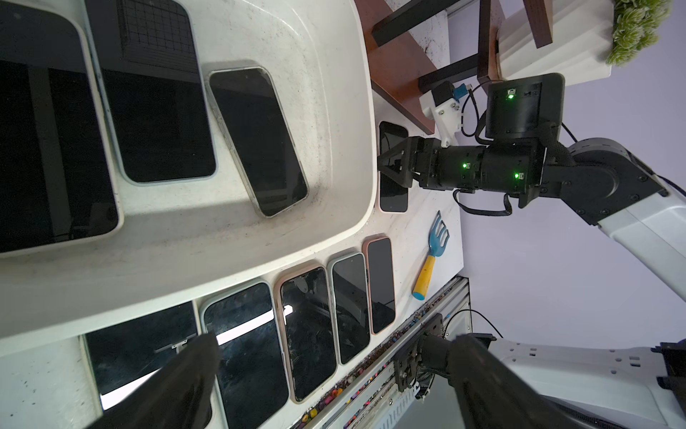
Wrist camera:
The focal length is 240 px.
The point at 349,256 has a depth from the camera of 0.372 meters.
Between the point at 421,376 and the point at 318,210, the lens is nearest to the point at 318,210.
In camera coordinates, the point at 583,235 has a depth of 0.545 meters.
